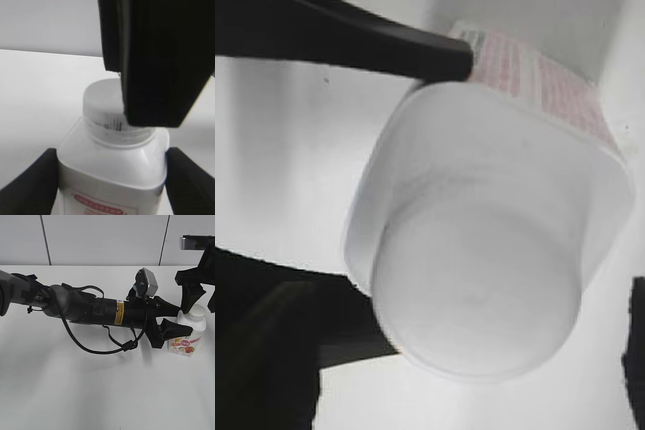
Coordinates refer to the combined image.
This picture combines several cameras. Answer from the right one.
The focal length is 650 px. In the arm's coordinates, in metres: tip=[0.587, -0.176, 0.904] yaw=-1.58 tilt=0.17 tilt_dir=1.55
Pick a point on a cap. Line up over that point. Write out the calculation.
Cap: pixel (478, 278)
Going straight down, the gripper lands at: (474, 330)
Gap right in the image ≈ 0.001 m
Gap up in the image ≈ 0.011 m
Image right, in the arm's axes = (cos(yaw), sin(yaw)) = (cos(-1.58), sin(-1.58)) = (-0.009, -1.000)
Image up, in the arm's axes = (-sin(yaw), cos(yaw)) = (1.000, -0.009)
Move = gap right × image right + gap up × image up = 0.001 × (-0.009, -1.000) + 0.011 × (1.000, -0.009) = (0.011, -0.001) m
Target = tip + move = (0.587, -0.176) + (0.011, -0.001) = (0.598, -0.177) m
Length of the move = √(0.011² + (-0.001)²) = 0.011 m
Already lined up (within 0.02 m)? 0.011 < 0.02, so yes
